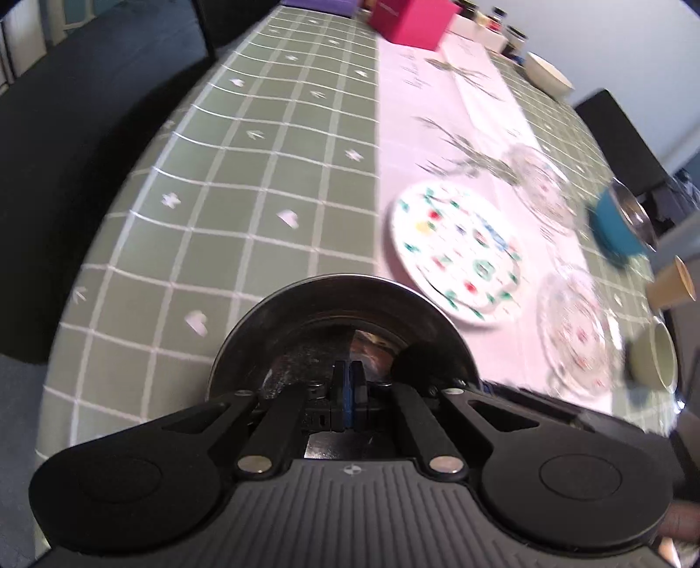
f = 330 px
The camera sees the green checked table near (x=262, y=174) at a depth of 26.9 cm.
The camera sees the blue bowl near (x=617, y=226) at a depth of 34.9 cm.
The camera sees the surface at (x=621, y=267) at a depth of 39.7 cm.
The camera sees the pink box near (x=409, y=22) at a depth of 42.9 cm.
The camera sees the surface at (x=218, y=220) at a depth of 24.0 cm.
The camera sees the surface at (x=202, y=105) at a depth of 28.5 cm.
